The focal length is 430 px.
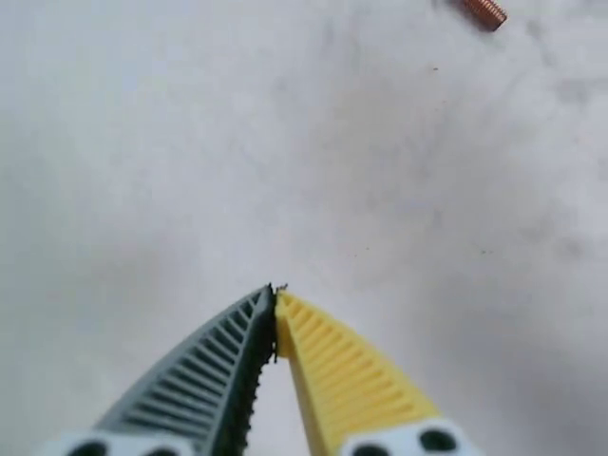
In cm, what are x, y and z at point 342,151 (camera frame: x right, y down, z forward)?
(1.8, -3.7, 20.4)

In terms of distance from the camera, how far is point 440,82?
20.4 cm

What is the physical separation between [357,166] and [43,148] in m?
0.154

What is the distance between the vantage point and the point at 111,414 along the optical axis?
0.264 ft

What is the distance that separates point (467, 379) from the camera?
0.197 metres

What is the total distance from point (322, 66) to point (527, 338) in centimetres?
15.9

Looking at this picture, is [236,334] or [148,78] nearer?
[236,334]

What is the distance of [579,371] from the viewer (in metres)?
0.194

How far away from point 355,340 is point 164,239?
130mm

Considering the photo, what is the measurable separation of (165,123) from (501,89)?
6.33 inches

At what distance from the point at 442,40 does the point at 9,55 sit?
216 mm

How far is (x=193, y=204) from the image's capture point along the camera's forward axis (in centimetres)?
20.6

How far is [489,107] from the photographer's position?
0.202m

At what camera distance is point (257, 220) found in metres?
0.204

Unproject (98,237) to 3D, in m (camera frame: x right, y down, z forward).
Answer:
(-0.099, 0.003, 0.207)

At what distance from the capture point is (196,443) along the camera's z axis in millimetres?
76

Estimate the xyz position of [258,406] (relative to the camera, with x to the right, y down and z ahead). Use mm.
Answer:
(-21, 82, 200)

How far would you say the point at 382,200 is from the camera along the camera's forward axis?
20.2cm

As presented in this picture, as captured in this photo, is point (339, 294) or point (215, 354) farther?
point (339, 294)

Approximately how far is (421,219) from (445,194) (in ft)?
0.054

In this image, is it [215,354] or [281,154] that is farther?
[281,154]
